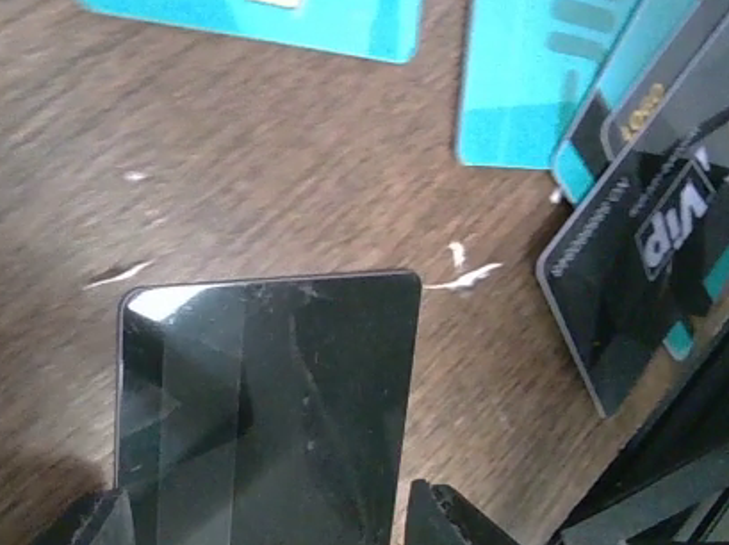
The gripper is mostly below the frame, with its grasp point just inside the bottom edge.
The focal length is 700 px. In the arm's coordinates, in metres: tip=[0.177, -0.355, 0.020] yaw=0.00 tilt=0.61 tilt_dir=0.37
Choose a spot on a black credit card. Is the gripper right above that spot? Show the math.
Black credit card: pixel (268, 394)
Going straight down, the gripper lands at: (222, 488)
Offset right in the image ≈ 0.008 m
Offset up in the image ≈ 0.013 m
Image right, in the arm's axes = (cos(yaw), sin(yaw)) = (cos(0.00), sin(0.00)) = (1.000, 0.000)
Image up, in the arm's axes = (-sin(yaw), cos(yaw)) = (0.000, 1.000)
Move = offset right × image right + offset up × image up = 0.008 × (1.000, 0.000) + 0.013 × (0.000, 1.000) = (0.008, 0.013) m
New position = tip + move = (0.177, -0.355) + (0.008, 0.013) = (0.185, -0.342) m
Length of the move = √(0.008² + 0.013²) = 0.015 m
Lined up (within 0.02 m)? 0.015 < 0.02, so yes
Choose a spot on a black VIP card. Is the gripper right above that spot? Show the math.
Black VIP card: pixel (660, 243)
Going straight down, the gripper lands at: (222, 488)
Offset right in the image ≈ 0.113 m
Offset up in the image ≈ 0.026 m
Image right, in the arm's axes = (cos(yaw), sin(yaw)) = (cos(0.00), sin(0.00)) = (1.000, 0.000)
Image up, in the arm's axes = (-sin(yaw), cos(yaw)) = (0.000, 1.000)
Move = offset right × image right + offset up × image up = 0.113 × (1.000, 0.000) + 0.026 × (0.000, 1.000) = (0.113, 0.026) m
New position = tip + move = (0.177, -0.355) + (0.113, 0.026) = (0.290, -0.329) m
Length of the move = √(0.113² + 0.026²) = 0.116 m
Lined up (within 0.02 m)? 0.116 ≥ 0.02, so no
